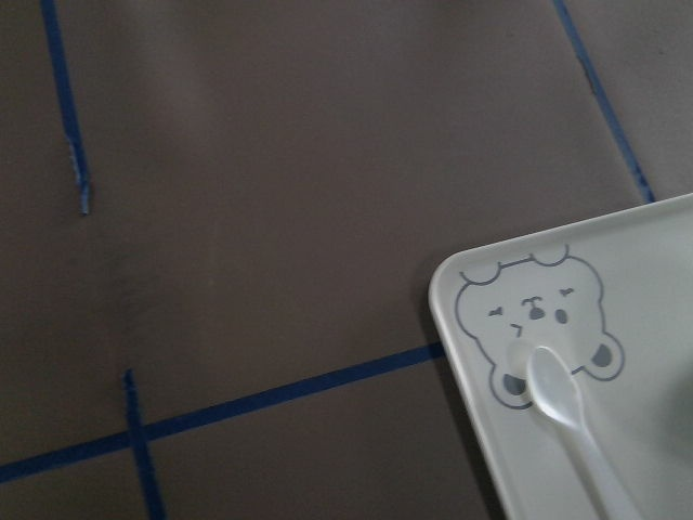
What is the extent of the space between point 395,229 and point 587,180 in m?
0.15

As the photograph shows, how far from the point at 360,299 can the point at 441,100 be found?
0.17 m

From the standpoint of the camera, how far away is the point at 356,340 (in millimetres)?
340

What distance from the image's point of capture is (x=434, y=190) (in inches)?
14.57

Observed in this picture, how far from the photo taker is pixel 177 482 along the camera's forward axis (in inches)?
12.21

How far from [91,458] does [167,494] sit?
52mm

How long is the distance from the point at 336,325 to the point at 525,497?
160 millimetres

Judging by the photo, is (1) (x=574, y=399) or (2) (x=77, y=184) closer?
(1) (x=574, y=399)

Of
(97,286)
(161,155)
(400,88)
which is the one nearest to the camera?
(97,286)

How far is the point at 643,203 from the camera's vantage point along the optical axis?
1.240 feet

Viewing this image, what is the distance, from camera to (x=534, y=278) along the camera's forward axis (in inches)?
13.96

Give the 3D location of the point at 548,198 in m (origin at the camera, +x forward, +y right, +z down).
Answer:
(0.374, 0.149, -0.048)

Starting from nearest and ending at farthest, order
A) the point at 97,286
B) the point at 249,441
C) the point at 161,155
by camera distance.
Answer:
the point at 249,441
the point at 97,286
the point at 161,155

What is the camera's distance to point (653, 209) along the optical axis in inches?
14.80

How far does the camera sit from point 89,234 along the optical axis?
1.129ft

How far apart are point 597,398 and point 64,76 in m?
0.44

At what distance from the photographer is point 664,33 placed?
16.40 inches

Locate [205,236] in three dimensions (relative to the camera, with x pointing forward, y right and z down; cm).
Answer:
(35.2, -9.9, -1.8)

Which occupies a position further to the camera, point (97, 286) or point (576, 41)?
point (576, 41)

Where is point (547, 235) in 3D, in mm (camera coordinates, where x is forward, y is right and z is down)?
(364, 145, -20)

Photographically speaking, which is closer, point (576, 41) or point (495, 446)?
point (495, 446)

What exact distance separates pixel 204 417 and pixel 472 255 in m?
0.21

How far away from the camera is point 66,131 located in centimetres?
36.1
